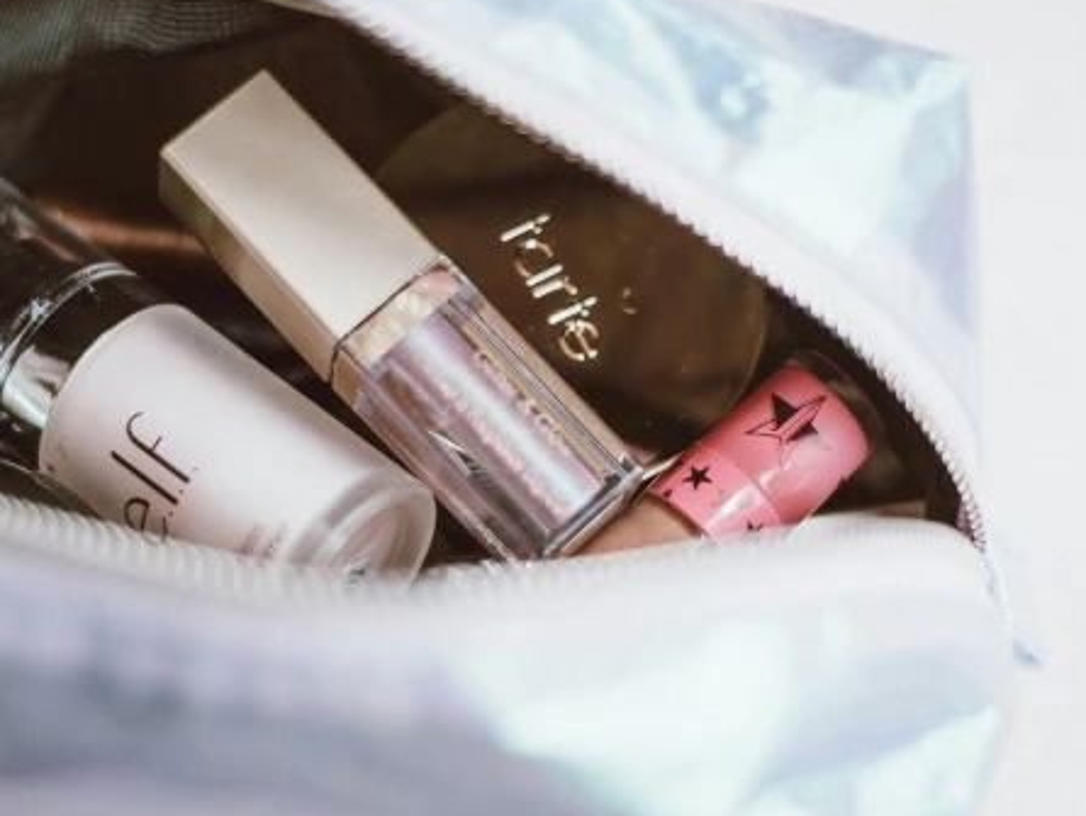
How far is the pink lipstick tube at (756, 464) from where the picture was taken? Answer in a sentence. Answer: I'd say 0.285 m.
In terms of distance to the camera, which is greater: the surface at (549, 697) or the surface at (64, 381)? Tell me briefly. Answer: Looks like the surface at (64, 381).
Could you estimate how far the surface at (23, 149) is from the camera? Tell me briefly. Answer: Somewhere near 0.308 m.
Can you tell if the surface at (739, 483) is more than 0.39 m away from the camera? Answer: No.
